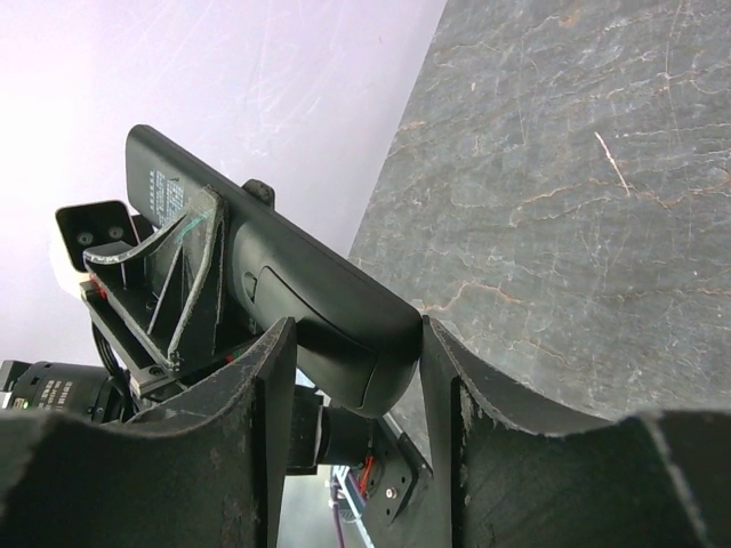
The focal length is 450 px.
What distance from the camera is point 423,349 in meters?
0.139

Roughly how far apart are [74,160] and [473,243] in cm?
52.4

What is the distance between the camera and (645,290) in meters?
0.293

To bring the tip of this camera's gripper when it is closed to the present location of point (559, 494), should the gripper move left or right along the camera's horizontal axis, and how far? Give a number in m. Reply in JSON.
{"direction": "right", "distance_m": 0.026}

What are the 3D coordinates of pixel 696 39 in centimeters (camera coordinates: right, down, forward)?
(22.9, -16.2, 30.5)

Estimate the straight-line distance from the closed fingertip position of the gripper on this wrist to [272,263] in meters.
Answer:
0.039

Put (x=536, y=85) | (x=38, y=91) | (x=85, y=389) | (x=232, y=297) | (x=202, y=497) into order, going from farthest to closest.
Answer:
(x=38, y=91) > (x=536, y=85) > (x=85, y=389) > (x=232, y=297) > (x=202, y=497)

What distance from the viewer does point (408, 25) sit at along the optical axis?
2.189ft

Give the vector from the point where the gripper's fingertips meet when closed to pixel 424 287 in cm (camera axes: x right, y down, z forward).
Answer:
(7.1, -0.4, 35.8)

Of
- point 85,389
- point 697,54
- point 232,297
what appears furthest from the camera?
point 697,54

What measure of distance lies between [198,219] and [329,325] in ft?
0.247

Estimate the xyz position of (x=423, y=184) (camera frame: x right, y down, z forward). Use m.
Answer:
(0.075, -0.114, 0.562)

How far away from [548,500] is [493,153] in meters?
0.445

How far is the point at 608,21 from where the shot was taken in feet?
1.224

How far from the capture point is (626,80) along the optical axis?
0.344 metres

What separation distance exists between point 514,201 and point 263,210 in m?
0.305

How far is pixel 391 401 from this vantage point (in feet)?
0.490

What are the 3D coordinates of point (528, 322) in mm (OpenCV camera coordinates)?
(137, 40, 371)

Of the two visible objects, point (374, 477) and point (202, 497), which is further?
point (374, 477)

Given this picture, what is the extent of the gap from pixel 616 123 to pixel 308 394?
14.48 inches

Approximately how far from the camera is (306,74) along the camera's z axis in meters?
0.646

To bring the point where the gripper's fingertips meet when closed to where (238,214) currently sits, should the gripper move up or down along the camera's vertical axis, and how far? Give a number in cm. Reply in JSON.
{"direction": "up", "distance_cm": 4.2}

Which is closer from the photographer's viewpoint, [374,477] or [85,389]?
[85,389]

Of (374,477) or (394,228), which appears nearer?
(374,477)

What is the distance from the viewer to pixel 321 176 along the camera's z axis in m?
0.706

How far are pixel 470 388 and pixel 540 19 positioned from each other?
0.479 meters

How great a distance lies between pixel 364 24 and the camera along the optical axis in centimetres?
64.8
